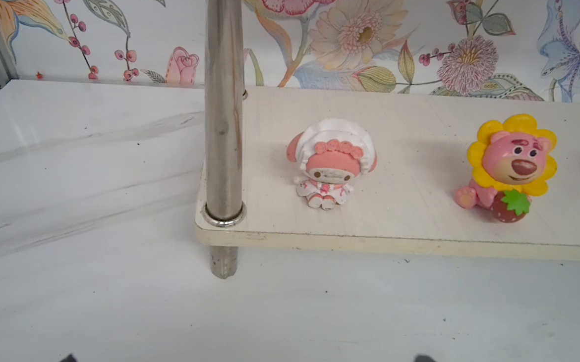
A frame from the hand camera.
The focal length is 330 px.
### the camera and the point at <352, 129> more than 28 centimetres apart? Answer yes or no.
No

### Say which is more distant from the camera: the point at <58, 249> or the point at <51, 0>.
The point at <51, 0>

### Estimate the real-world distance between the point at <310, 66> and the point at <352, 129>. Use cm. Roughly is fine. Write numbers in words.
Thirty-five centimetres

